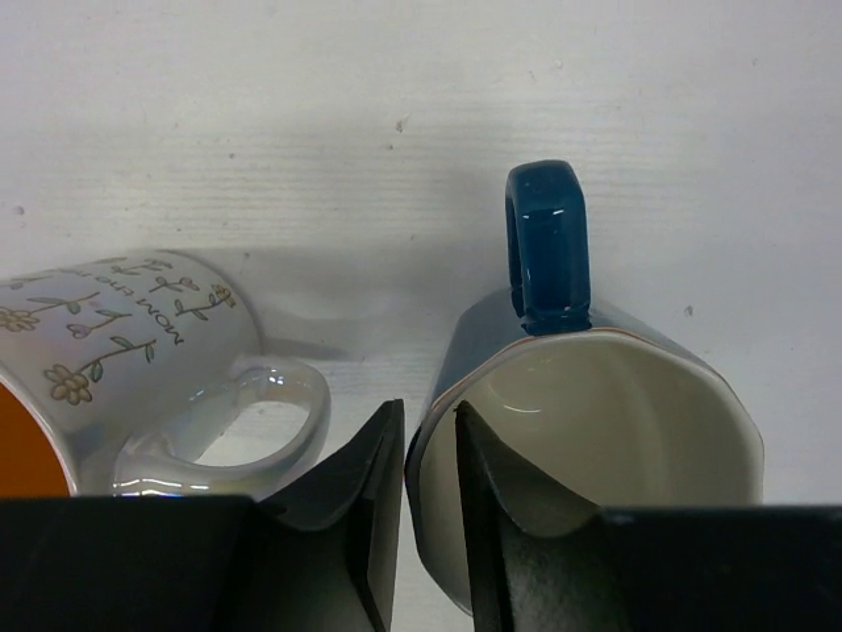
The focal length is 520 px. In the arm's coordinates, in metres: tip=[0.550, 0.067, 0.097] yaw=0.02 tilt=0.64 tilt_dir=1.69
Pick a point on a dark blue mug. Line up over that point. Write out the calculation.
Dark blue mug: at (595, 395)
Where the gripper would land: (426, 386)
Offset right in the image ≈ 0.060 m
Offset up in the image ≈ -0.019 m
Image right, in the arm's axes = (cos(yaw), sin(yaw)) = (cos(0.02), sin(0.02)) = (1.000, 0.020)
Image up, in the arm's axes = (-sin(yaw), cos(yaw)) = (-0.020, 1.000)
Move = offset right * image right + offset up * image up = 0.060 * (1.000, 0.020) + (-0.019) * (-0.020, 1.000) = (0.060, -0.018) m
Goal = tip + move = (0.550, 0.067) + (0.060, -0.018) = (0.610, 0.049) m
Length of the move = sqrt(0.060^2 + (-0.018)^2) = 0.063 m
Lined up to begin with (within 0.02 m)? 0.063 >= 0.02, so no
